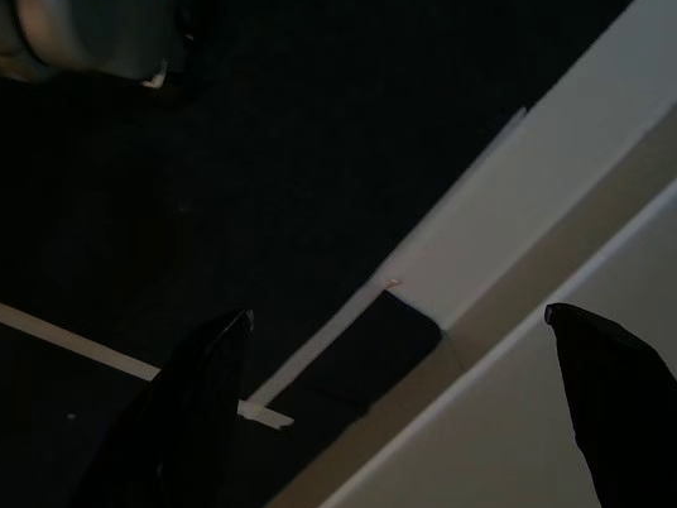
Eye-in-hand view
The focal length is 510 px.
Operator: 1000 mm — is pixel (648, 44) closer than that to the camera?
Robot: Yes.
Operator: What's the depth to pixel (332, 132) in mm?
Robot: Roughly 526 mm.
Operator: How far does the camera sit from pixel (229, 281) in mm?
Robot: Roughly 588 mm.
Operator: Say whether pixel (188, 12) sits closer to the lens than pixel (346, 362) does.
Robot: Yes.
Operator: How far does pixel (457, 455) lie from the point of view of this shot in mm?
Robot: Roughly 561 mm.
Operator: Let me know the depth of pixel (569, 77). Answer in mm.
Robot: Roughly 521 mm.
